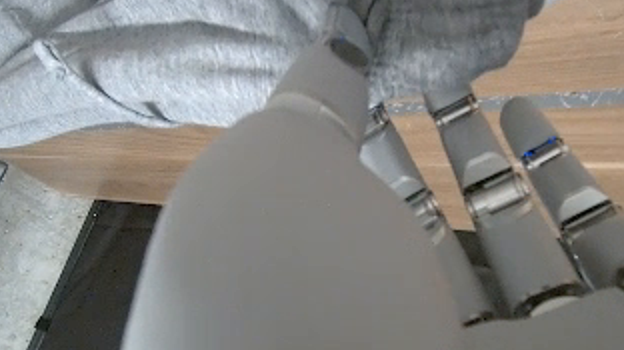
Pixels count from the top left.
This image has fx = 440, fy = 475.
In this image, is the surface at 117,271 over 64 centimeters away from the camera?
Yes.
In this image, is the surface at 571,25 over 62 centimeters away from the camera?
No.
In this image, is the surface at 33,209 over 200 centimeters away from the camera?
No.
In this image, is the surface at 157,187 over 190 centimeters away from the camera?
No.
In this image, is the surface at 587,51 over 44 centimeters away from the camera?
No.
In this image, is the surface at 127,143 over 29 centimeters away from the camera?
Yes.
